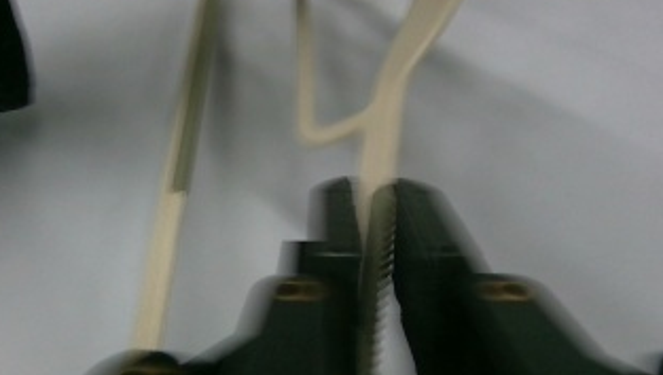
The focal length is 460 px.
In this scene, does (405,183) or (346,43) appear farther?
(346,43)

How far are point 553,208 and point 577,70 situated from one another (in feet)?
0.25

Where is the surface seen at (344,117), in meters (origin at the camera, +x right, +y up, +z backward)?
(0.006, 0.031, -0.204)

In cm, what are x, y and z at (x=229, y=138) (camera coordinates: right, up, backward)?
(-4.4, 2.1, -20.1)

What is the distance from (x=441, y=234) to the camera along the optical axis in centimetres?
8.1

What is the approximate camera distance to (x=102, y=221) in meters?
0.18

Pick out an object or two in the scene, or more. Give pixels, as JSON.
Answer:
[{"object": "hanger", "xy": [407, 51]}]

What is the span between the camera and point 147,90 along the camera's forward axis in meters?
0.22

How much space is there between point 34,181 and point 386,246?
0.565 feet

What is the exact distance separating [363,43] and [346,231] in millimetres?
166

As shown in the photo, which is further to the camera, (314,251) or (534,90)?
(534,90)

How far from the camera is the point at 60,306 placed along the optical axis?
0.543ft

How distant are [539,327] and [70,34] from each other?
268mm

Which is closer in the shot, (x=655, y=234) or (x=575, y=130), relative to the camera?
(x=655, y=234)

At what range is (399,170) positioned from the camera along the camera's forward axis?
18.7cm

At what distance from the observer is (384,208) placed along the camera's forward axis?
9.9 centimetres

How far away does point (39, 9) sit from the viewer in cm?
25.9

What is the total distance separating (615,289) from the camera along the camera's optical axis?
15.7 centimetres
